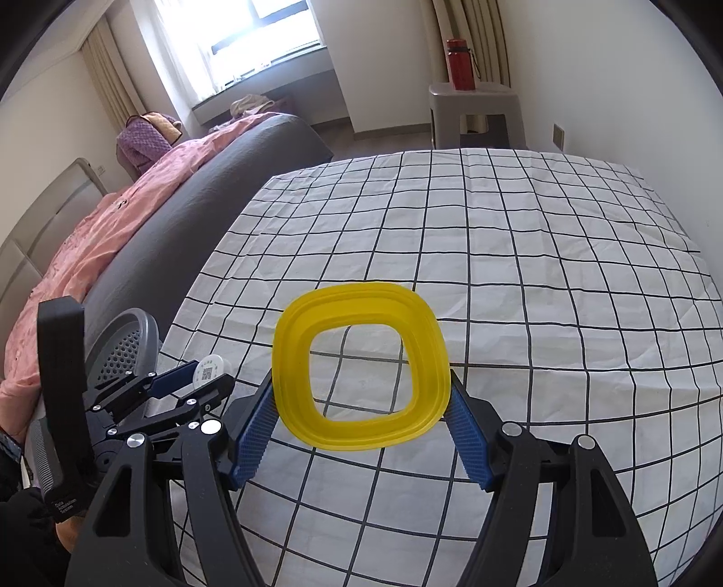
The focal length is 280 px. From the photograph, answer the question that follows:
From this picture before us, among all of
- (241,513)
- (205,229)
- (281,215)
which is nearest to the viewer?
(241,513)

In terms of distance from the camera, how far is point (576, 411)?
13.5 cm

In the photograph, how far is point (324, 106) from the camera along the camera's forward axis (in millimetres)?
1890

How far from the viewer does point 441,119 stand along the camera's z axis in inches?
27.08

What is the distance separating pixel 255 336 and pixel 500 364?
0.693 ft

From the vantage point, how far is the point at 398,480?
0.479 ft

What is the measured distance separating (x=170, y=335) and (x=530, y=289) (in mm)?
380

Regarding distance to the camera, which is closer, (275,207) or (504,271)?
(504,271)

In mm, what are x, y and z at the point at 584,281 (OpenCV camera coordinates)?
(200, -18, 190)

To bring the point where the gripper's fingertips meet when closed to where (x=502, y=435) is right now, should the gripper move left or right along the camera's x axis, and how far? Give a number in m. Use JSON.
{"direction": "right", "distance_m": 0.040}

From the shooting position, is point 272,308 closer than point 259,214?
Yes

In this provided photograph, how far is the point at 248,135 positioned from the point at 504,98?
0.841 metres

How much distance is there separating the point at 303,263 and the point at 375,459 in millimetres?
213

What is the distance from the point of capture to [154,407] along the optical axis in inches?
8.58

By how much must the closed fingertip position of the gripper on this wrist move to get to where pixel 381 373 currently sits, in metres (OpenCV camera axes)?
(0.013, 0.015, 0.066)

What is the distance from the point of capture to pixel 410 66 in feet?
4.024

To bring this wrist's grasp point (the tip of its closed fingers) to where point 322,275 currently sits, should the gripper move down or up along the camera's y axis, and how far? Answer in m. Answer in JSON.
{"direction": "up", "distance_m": 0.063}

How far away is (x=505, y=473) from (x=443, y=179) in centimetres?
35.9

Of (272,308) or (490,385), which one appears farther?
(272,308)

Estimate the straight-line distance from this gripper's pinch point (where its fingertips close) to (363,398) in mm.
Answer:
67

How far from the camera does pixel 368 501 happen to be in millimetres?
141

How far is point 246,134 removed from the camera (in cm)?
78.2

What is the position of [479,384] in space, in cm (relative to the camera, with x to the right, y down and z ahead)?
(7.9, 5.6, 16.8)

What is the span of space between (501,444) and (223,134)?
1.062 m

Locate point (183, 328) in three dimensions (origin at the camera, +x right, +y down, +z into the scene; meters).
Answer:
(-0.211, 0.031, 0.279)

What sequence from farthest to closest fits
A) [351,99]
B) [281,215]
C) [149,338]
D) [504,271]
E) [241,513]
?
1. [351,99]
2. [281,215]
3. [149,338]
4. [504,271]
5. [241,513]

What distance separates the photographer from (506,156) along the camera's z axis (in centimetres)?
34.9
